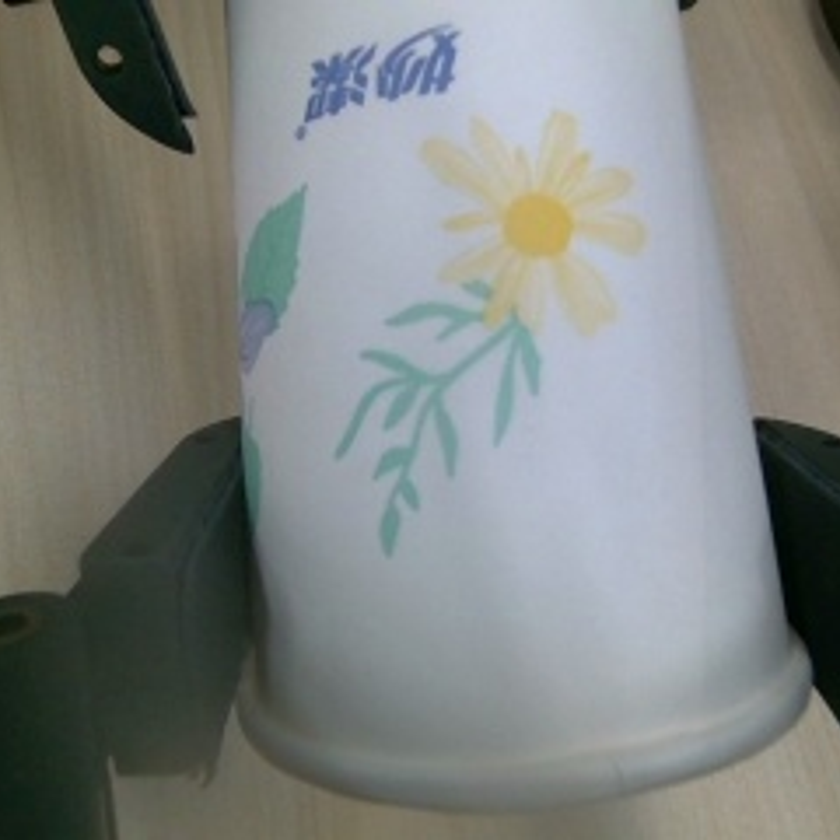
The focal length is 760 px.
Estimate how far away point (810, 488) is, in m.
0.072
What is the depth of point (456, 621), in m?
0.055
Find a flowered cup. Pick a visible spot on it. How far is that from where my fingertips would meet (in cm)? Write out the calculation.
Where the fingertips would meet: pixel (499, 463), depth ≈ 11.2 cm
Flowered cup: pixel (530, 652), depth ≈ 5.4 cm
Forward = object depth − fingertip depth = 5.4 − 11.2 = -5.8 cm
Right of the fingertips ≈ -0.2 cm
Down from the fingertips ≈ 1.0 cm
Straight-line distance = √(forward² + right² + down²) = √((-5.8)² + (-0.2)² + 1.0²) = 5.9 cm
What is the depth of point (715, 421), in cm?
6.2
